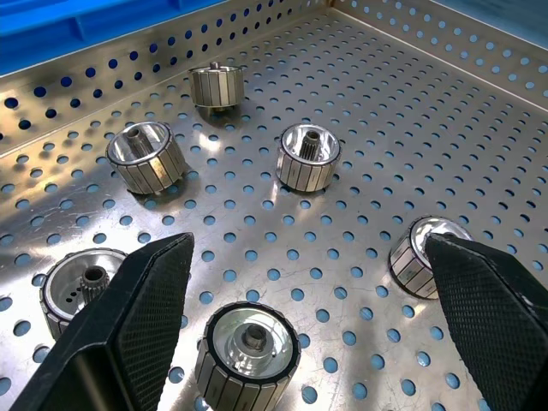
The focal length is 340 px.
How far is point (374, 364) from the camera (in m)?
0.148
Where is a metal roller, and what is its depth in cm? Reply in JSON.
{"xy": [143, 151], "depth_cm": 17.8}
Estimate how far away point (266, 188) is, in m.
0.200
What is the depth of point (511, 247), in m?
0.196
